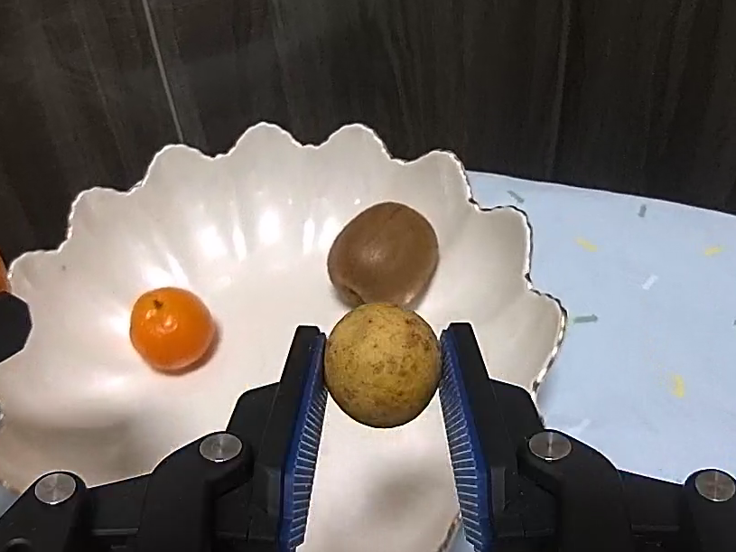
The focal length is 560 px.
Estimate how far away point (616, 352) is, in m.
0.281
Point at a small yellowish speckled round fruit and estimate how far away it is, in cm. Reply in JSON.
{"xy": [382, 367], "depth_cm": 10.3}
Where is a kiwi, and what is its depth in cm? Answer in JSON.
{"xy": [384, 254], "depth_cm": 28.6}
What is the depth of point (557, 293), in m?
0.320
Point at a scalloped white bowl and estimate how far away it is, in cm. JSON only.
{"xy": [228, 205], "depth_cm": 34.7}
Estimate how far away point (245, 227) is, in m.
0.348
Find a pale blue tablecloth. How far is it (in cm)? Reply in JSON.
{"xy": [689, 295], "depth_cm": 30.5}
